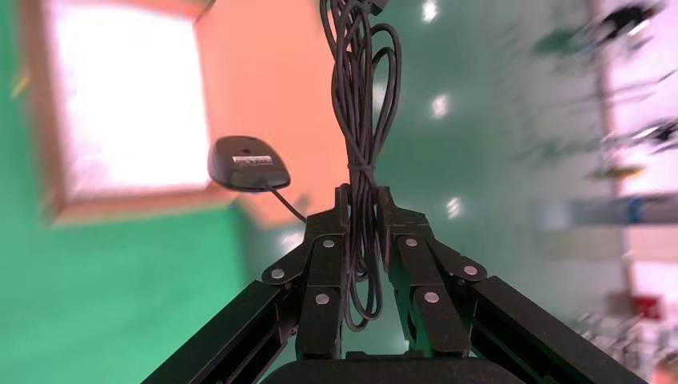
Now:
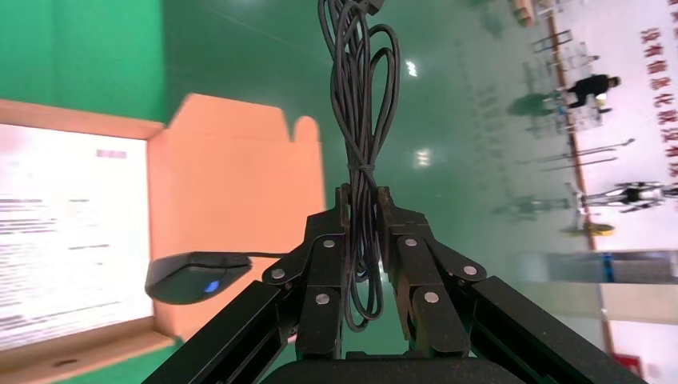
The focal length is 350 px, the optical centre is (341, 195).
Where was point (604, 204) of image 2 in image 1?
[633, 145]
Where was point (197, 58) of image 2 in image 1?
out of view
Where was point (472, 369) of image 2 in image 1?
on the gripper
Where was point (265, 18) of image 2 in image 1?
out of view
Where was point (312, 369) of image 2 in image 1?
on the gripper
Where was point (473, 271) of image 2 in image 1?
on the gripper
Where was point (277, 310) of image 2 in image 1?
on the gripper
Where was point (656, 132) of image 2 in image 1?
out of view
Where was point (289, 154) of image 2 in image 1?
[321, 69]
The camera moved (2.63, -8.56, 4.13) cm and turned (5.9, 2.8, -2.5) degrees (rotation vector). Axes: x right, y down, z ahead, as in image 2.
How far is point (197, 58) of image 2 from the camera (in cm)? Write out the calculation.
In image 1: out of view, so can't triangulate
Depth ≈ 51.4 cm
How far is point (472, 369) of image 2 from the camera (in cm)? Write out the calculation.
In image 1: it moves with the camera, so can't triangulate
Depth ≈ 6.4 cm
